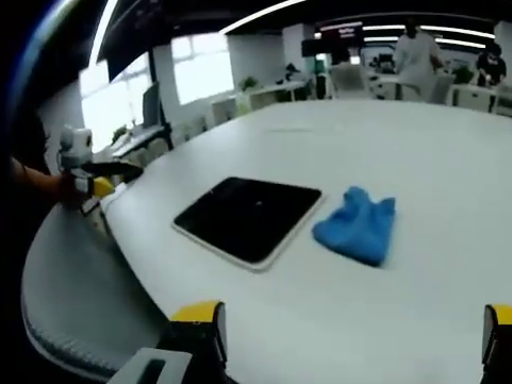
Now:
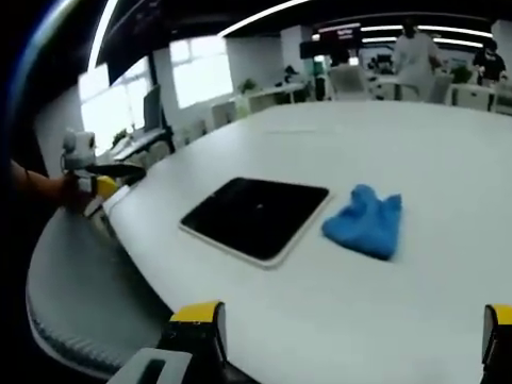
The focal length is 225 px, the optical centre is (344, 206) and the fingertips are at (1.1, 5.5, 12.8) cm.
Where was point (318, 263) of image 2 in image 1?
[309, 267]
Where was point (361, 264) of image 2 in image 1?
[352, 269]
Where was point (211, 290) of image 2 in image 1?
[203, 293]
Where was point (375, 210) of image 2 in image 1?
[367, 213]
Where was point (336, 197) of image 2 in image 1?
[329, 199]
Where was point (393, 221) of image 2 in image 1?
[385, 226]
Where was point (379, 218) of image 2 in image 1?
[371, 222]
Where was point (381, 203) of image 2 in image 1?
[374, 206]
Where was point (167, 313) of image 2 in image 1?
[160, 315]
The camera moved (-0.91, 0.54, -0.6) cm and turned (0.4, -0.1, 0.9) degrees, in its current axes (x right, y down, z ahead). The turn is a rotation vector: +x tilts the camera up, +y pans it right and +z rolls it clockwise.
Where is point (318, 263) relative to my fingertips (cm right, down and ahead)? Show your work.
Same point in image 1: (309, 267)
Lens distortion: small
Corrected for the turn = (309, 267) rotated by (-0.4, 0.1, -0.9) degrees = (310, 269)
Shift in x = 310 - 318 = -8 px, too small to triangulate
Depth by eye ≈ 23.4 cm
Right of the camera ≈ -2.7 cm
Down from the camera ≈ 6.1 cm
Offset = (right, down, depth) - fingertips = (-2.7, 6.1, 23.4) - (1.1, 5.5, 12.8) = (-3.8, 0.6, 10.6) cm
Between the fingers? no
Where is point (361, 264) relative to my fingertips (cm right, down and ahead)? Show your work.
Same point in image 1: (352, 269)
Lens distortion: small
Corrected for the turn = (352, 269) rotated by (-0.4, 0.1, -0.9) degrees = (353, 271)
Shift in x = 353 - 361 = -8 px, too small to triangulate
Depth by eye ≈ 22.9 cm
Right of the camera ≈ 1.8 cm
Down from the camera ≈ 6.1 cm
Offset = (right, down, depth) - fingertips = (1.8, 6.1, 22.9) - (1.1, 5.5, 12.8) = (0.7, 0.6, 10.1) cm
Between the fingers? no
